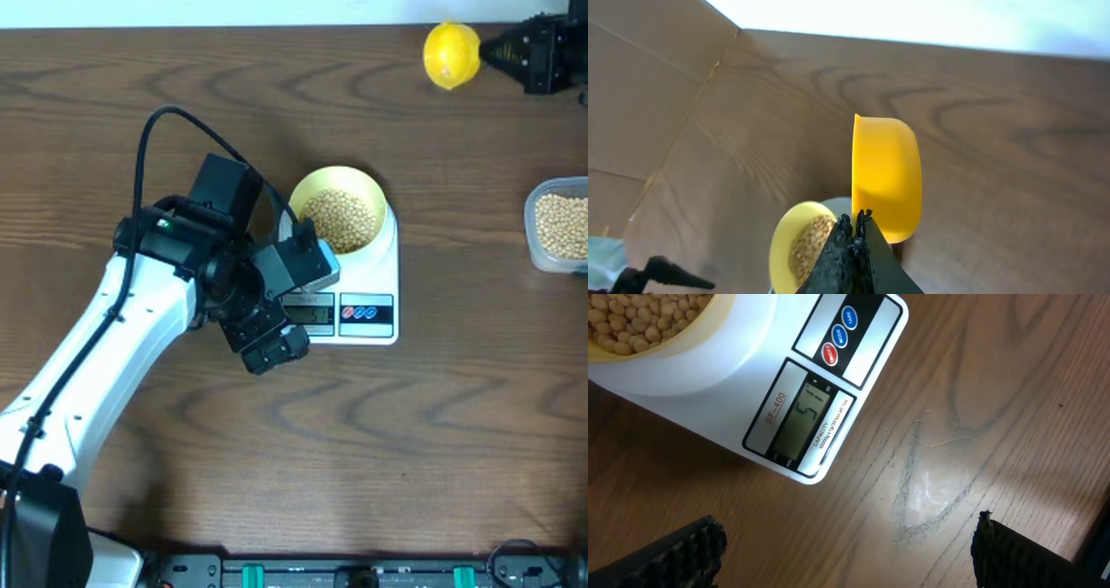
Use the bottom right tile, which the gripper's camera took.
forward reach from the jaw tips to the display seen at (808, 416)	103 mm
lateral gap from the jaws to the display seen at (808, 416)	29 mm to the left
